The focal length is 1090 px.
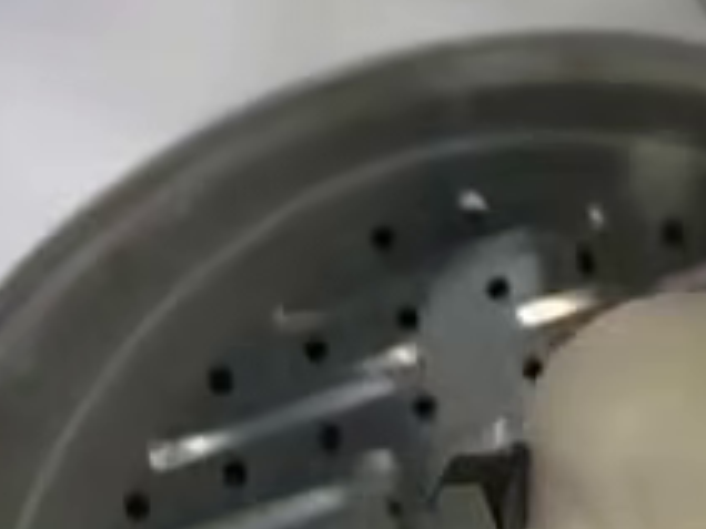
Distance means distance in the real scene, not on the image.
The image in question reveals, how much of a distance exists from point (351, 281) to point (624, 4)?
0.215 meters

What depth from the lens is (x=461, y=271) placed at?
11.64 inches

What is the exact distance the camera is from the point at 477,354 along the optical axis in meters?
0.295

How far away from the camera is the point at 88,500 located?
29.4 cm

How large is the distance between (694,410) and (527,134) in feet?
0.316

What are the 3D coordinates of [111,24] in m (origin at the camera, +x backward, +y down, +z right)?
(-0.471, -0.096, -0.092)

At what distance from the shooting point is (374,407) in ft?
0.976

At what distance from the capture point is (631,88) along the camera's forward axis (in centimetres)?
26.1

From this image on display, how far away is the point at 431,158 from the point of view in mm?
289

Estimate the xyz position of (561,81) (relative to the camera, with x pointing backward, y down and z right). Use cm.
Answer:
(-26.6, -4.5, 5.1)

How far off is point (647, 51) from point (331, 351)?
0.114 meters

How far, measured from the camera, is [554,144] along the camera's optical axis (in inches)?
11.30

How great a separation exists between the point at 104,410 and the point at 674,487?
0.145 meters

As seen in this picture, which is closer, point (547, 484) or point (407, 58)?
point (547, 484)

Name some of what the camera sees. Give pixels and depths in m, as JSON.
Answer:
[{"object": "baozi", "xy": [691, 414], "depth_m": 0.214}]

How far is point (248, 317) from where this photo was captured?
11.78 inches

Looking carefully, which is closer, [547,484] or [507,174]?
[547,484]
